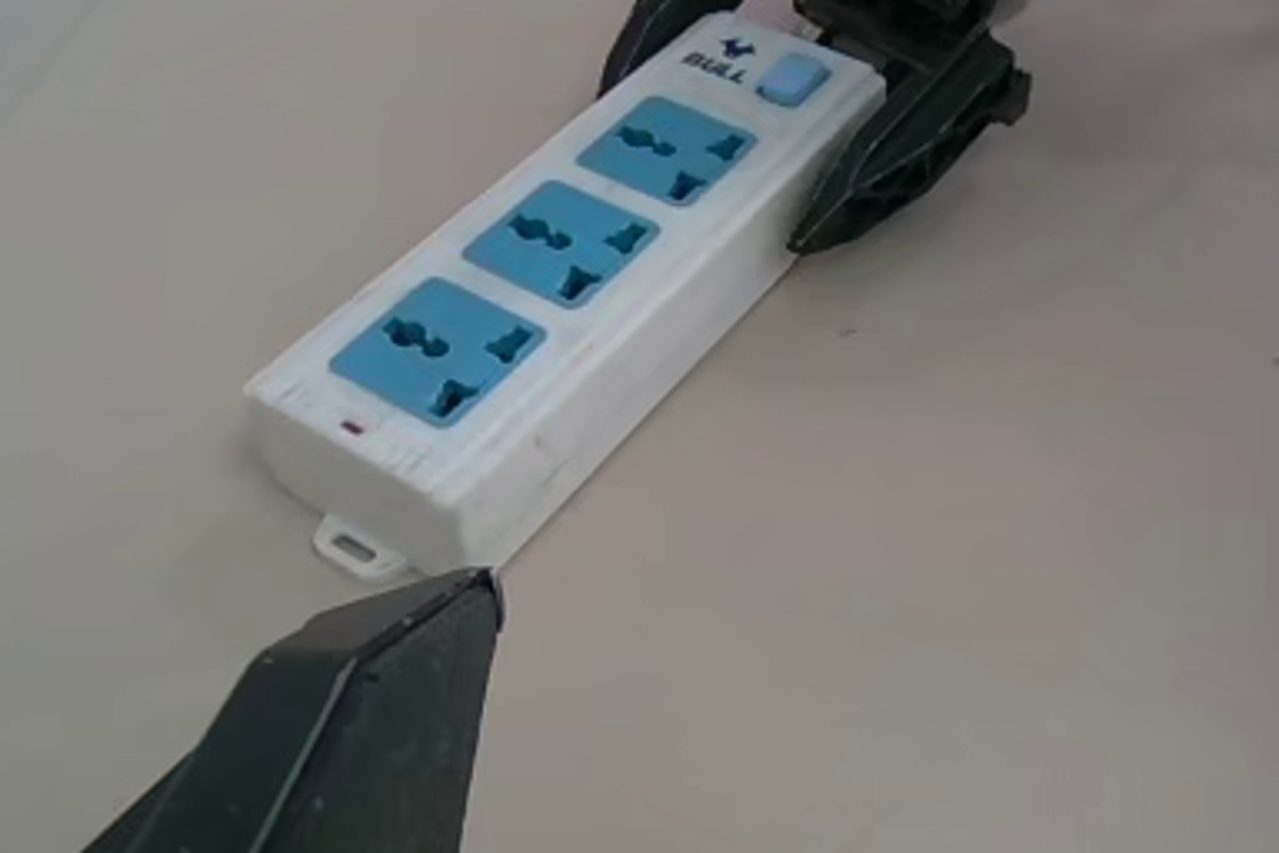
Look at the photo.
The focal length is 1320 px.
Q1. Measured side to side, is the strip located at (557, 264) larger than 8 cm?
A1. no

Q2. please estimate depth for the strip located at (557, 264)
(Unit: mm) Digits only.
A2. 294

